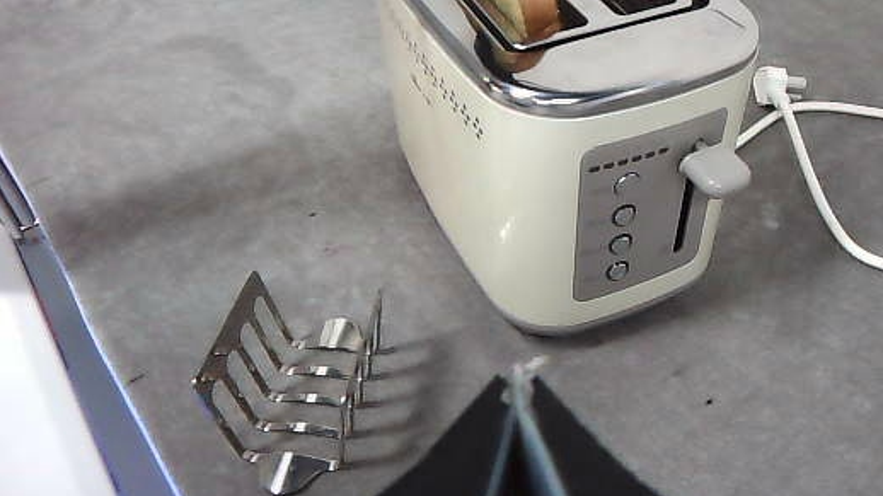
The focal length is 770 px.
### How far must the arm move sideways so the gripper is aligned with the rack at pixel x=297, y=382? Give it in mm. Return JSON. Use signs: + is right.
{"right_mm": -134}

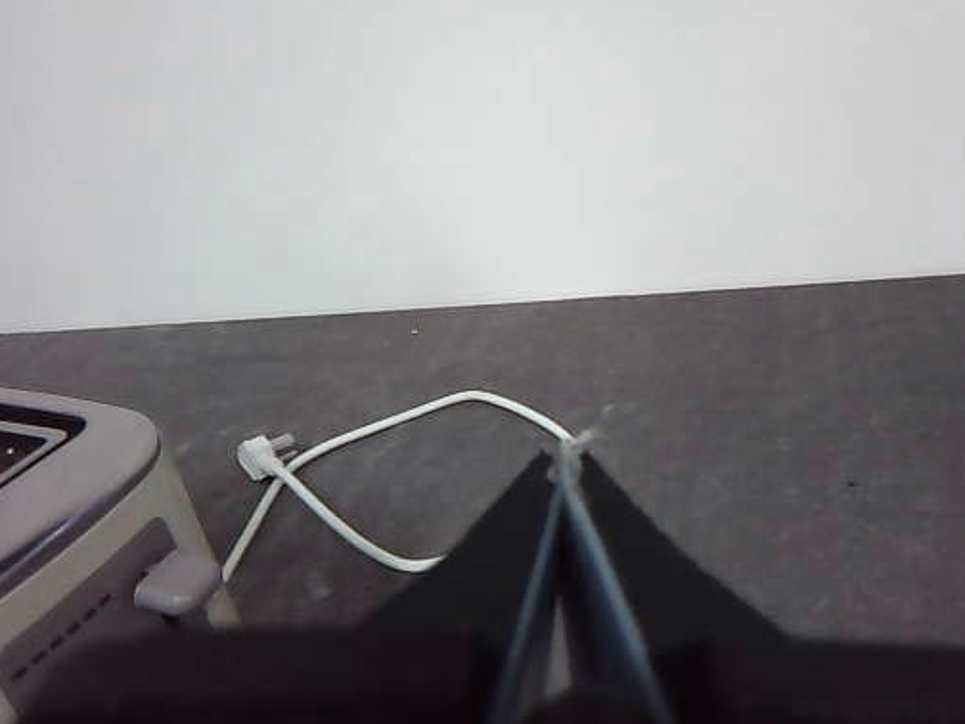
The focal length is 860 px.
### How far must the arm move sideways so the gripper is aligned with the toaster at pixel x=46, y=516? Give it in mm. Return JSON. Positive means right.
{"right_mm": -205}

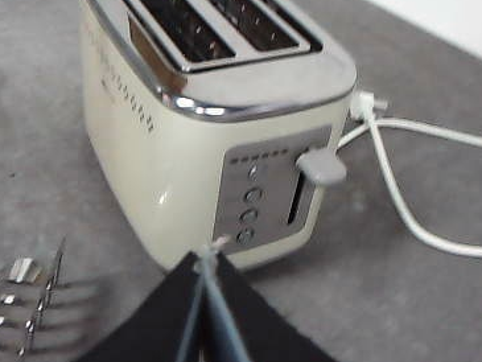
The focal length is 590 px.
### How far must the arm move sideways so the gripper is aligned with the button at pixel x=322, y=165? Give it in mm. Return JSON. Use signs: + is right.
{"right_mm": 72}

